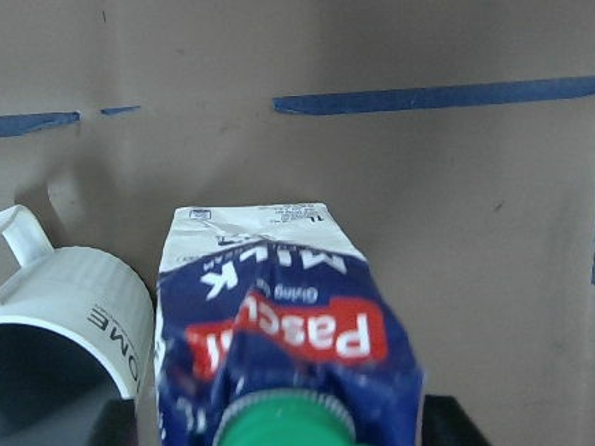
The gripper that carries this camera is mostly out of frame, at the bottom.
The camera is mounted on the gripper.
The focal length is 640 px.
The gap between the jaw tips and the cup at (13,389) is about 18 cm.
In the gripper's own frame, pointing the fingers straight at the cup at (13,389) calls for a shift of 11 cm to the left and 4 cm down.
